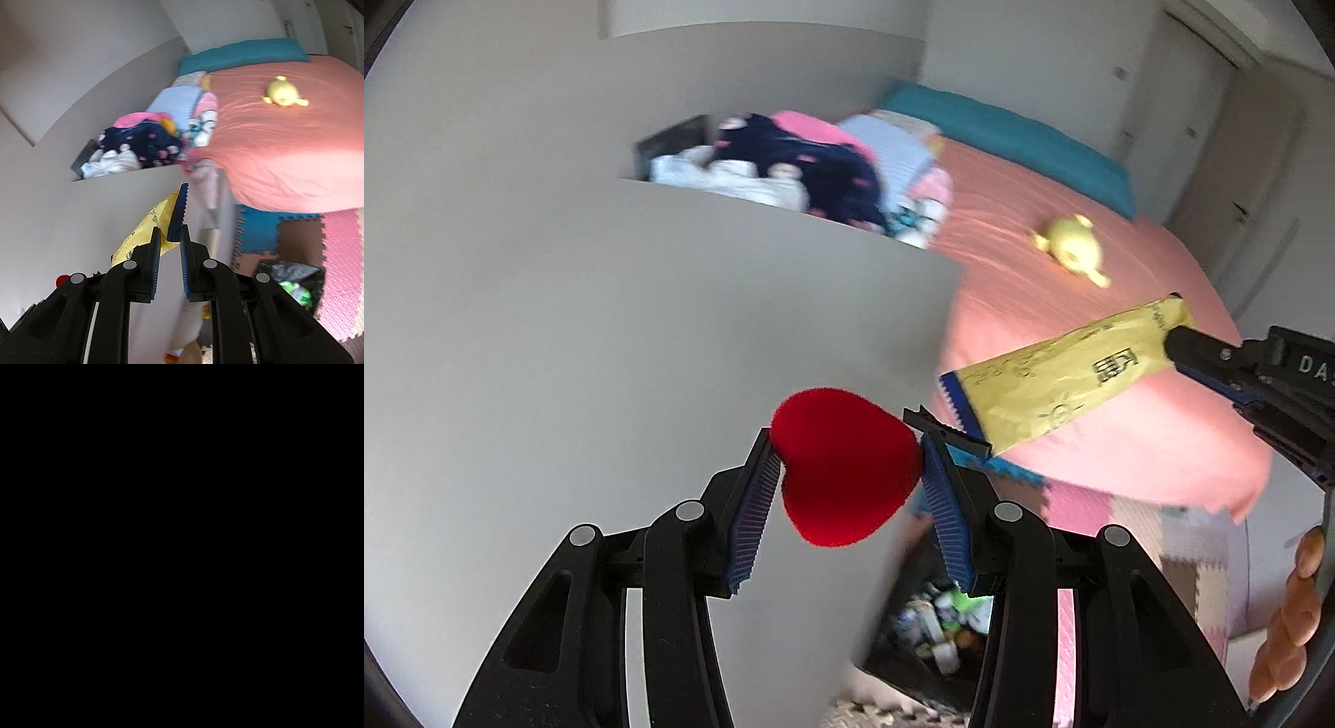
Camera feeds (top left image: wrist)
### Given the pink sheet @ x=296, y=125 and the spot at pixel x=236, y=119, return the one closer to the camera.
pink sheet @ x=296, y=125

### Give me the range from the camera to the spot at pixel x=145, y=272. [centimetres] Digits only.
7.1

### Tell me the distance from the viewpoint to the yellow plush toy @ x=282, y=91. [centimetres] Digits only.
70.9

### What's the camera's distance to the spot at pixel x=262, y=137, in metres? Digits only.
0.700

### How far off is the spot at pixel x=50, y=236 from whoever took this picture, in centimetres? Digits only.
43.5

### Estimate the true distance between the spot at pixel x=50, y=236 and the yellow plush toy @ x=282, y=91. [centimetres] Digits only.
121.9

